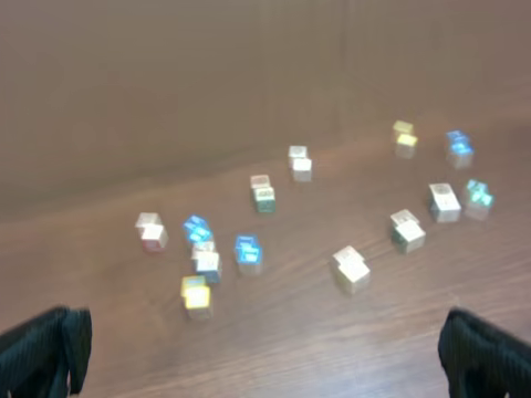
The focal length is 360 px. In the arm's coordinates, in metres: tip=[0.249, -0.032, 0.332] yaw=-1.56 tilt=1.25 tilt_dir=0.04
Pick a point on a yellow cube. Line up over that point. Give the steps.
Yellow cube: pixel (194, 294)
Going straight down, the gripper lands: below the image
Gap right in the image ≈ -0.100 m
Gap up in the image ≈ 0.202 m
Image right, in the arm's axes = (cos(yaw), sin(yaw)) = (cos(-1.56), sin(-1.56)) = (0.011, -1.000)
Image up, in the arm's axes = (-sin(yaw), cos(yaw)) = (1.000, 0.011)
Move = gap right * image right + gap up * image up = -0.100 * (0.011, -1.000) + 0.202 * (1.000, 0.011) = (0.201, 0.102) m
New position = tip + move = (0.249, -0.032) + (0.201, 0.102) = (0.450, 0.070) m
Distance to move = sqrt(0.201^2 + 0.102^2) = 0.225 m
Lined up before the move (within 0.02 m)? 0.225 >= 0.02, so no
